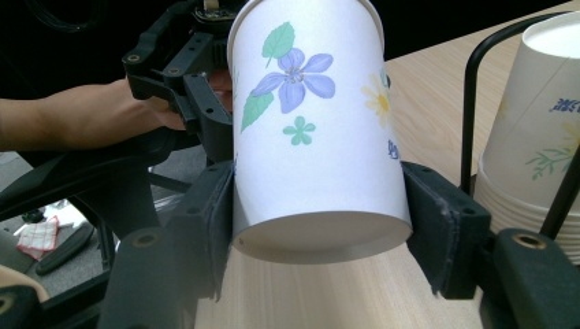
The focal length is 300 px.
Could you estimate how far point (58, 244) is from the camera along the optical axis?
1316mm

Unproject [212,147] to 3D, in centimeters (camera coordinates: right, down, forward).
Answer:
(-3.0, -0.7, 11.7)

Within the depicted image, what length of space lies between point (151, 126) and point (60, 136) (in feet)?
0.405

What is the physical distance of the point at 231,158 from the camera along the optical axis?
12.1 cm

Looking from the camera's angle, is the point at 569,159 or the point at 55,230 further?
the point at 55,230

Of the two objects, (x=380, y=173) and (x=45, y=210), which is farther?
(x=45, y=210)

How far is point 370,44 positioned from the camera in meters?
0.090

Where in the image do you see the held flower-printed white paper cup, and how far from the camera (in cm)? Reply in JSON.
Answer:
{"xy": [315, 124], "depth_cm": 7.5}

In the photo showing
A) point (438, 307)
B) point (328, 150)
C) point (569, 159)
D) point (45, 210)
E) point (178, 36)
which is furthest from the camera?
point (45, 210)

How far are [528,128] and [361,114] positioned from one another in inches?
4.49

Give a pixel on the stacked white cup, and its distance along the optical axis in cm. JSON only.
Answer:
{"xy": [541, 124], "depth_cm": 13.5}

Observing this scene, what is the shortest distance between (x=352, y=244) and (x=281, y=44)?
6.2cm

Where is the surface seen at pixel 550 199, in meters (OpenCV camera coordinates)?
(0.131, 0.018, 0.148)

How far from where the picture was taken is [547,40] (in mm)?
131

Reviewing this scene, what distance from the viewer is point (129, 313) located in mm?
46

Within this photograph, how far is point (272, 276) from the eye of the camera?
0.777 feet

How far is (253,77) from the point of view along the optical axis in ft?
0.285

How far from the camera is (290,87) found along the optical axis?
0.079 meters

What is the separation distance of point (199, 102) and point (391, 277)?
0.577 feet
